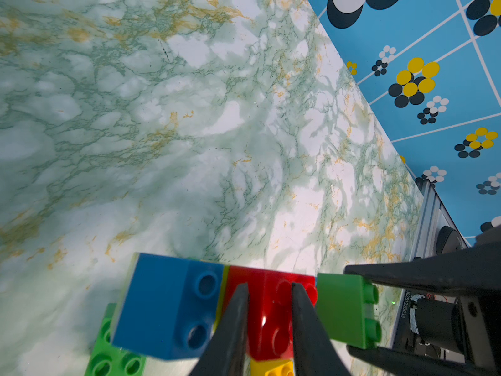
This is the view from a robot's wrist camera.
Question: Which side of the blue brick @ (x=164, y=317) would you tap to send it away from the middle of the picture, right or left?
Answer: right

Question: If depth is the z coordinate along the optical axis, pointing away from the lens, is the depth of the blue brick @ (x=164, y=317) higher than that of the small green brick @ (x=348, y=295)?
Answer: no

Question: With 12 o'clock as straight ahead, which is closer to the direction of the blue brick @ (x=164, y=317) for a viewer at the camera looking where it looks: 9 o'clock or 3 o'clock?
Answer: 9 o'clock

